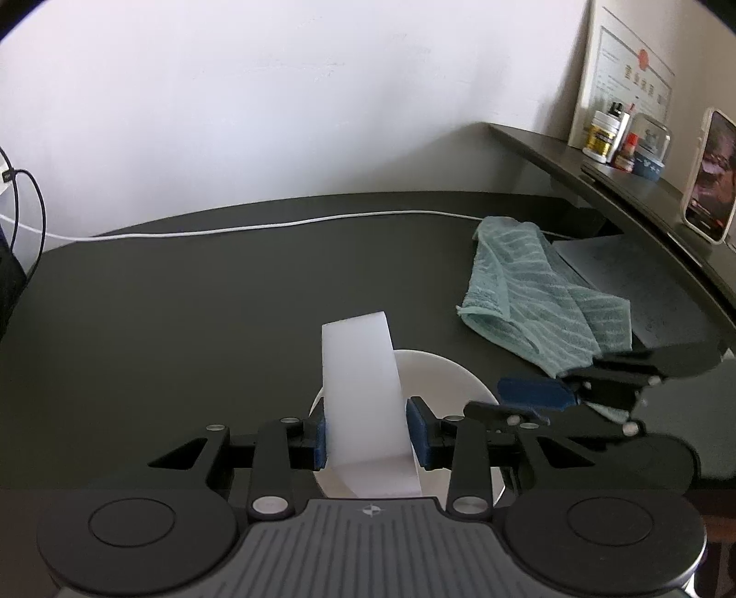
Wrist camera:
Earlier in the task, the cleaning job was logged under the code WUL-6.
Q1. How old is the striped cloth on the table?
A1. I can't tell its age from a photo.

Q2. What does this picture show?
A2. A gripper is over a dark table with a white block, a round white dish and a pale blue-green cloth, beside a raised shelf with small bottles and a phone.

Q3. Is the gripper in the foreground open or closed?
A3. It is closed around the white block, with its blue pads on either side.

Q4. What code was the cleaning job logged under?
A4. It was logged under WUL-6.

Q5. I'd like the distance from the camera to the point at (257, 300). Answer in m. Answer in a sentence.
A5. It's about 0.31 m away.

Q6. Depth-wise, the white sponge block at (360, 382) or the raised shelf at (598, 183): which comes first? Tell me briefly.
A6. Closer: the white sponge block

